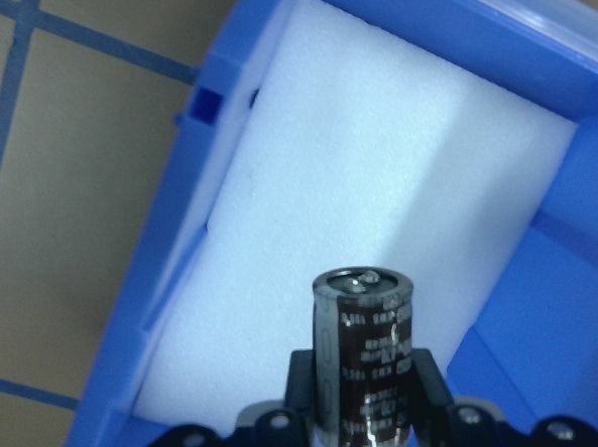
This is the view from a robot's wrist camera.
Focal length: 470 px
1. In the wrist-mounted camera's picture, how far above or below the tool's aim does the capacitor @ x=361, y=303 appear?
Move 3.4 cm up.
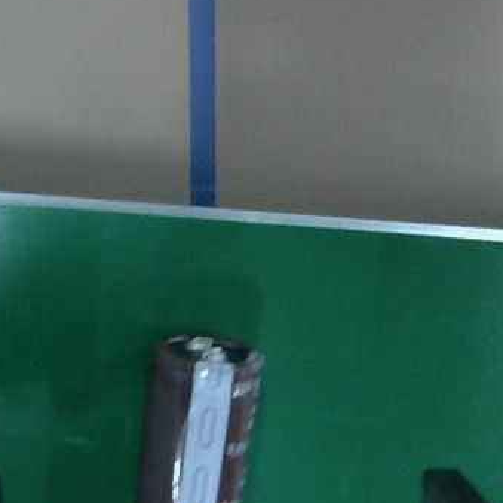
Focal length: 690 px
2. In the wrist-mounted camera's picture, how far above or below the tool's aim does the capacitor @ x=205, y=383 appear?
Move 1.7 cm up.
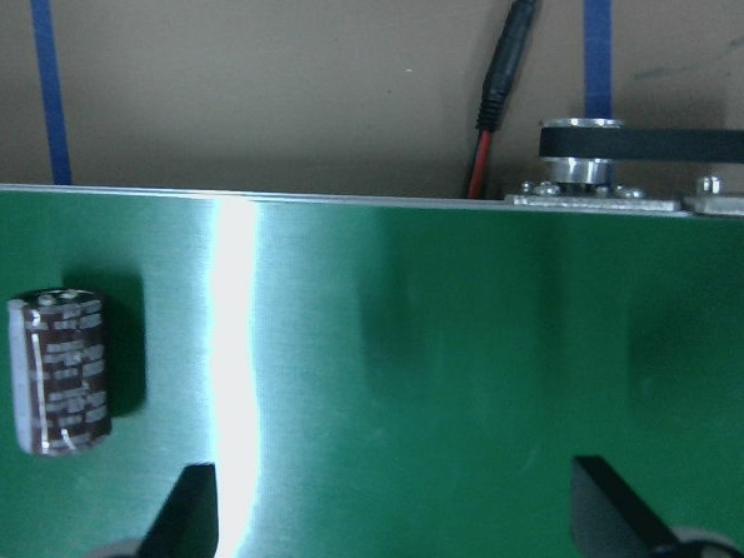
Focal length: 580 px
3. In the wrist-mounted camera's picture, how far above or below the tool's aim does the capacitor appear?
Move 0.3 cm up.
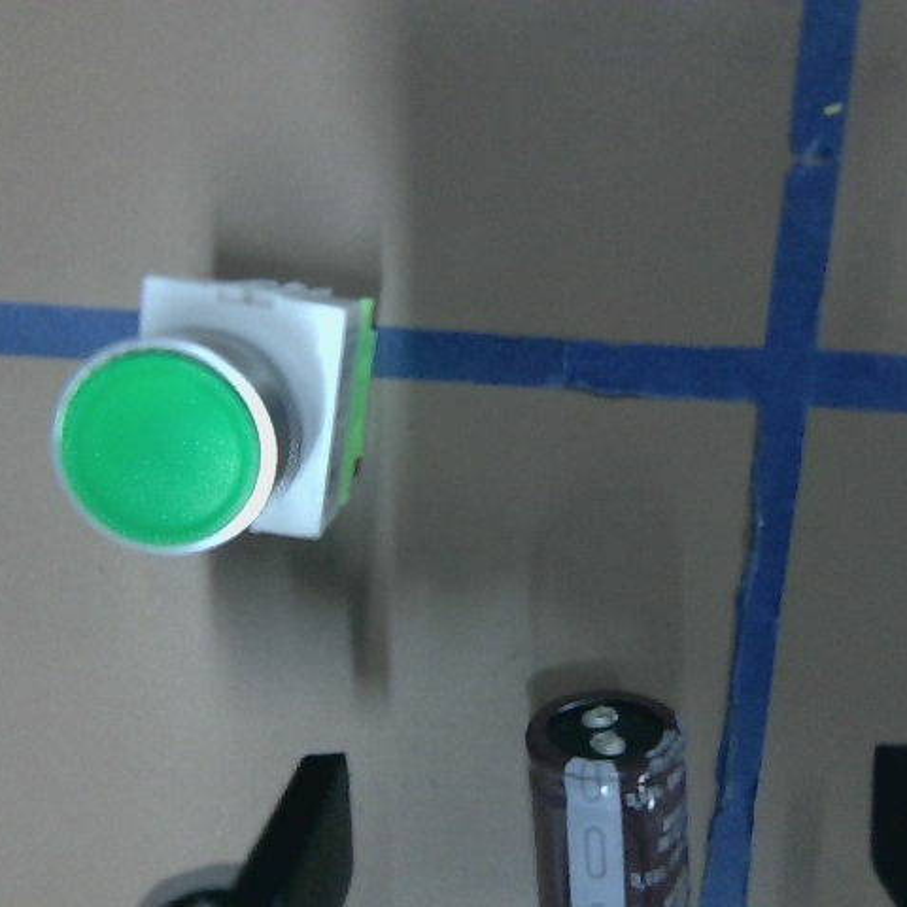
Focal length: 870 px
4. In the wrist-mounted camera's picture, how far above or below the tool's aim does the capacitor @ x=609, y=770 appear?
Move 0.4 cm up.
